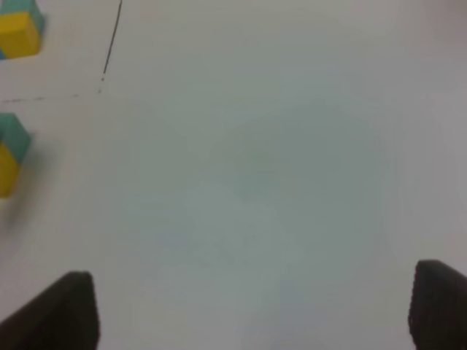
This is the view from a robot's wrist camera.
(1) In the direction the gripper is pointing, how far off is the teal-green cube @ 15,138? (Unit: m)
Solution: 0.34 m.
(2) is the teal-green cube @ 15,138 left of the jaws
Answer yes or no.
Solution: Yes.
